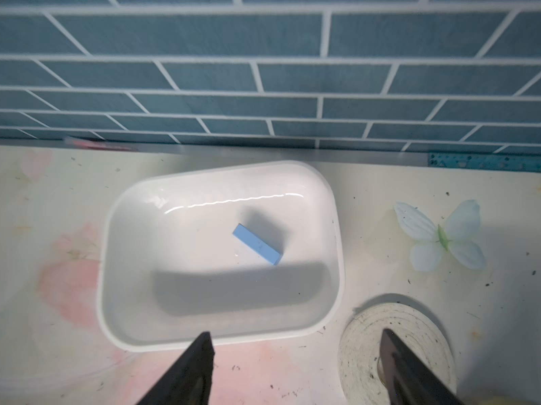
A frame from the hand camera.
The spot at pixel (540, 94) sits 19.4 cm from the camera.
Along the camera's viewing axis, the spot at pixel (326, 74) is 21.5 cm out.
From the look of it, the spot at pixel (89, 64) is 25.6 cm from the camera.
Out of the spot at pixel (525, 167) and the spot at pixel (540, 344), the one further from the camera is the spot at pixel (525, 167).
The range offset of the spot at pixel (338, 323) beyond the spot at pixel (399, 63) is 6.9 cm.
Going straight from the spot at pixel (326, 74) to the spot at pixel (525, 167) covers 31.0 cm.
